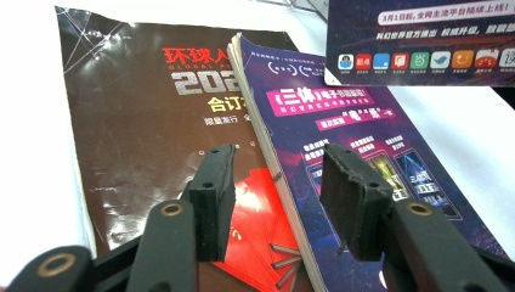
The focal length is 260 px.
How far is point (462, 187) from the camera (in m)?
0.257
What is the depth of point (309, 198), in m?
0.170
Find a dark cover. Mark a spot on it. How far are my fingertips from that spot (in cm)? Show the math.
Where the fingertips would meet: pixel (279, 163), depth ≈ 11.4 cm
Dark cover: pixel (158, 110), depth ≈ 17.6 cm
Ahead = object depth - fingertip depth = 17.6 - 11.4 = 6.2 cm
Right of the fingertips ≈ -7.6 cm
Down from the fingertips ≈ -3.2 cm
Distance = √(ahead² + right² + down²) = √(6.2² + (-7.6)² + (-3.2)²) = 10.3 cm
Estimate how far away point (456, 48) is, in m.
0.205
